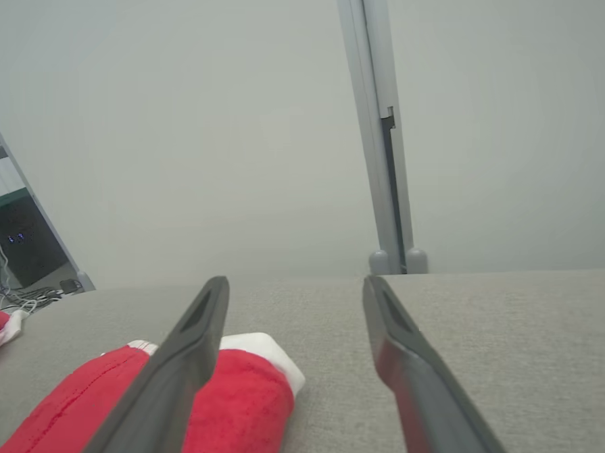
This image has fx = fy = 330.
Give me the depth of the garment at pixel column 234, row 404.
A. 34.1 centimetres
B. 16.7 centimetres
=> B
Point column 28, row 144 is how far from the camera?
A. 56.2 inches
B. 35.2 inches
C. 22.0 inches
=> B
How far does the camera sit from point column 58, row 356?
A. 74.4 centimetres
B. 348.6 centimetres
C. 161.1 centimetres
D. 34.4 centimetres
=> D
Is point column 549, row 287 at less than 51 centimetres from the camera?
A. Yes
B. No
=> A
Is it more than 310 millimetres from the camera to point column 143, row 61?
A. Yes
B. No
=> A
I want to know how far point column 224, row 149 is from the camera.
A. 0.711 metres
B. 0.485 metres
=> A
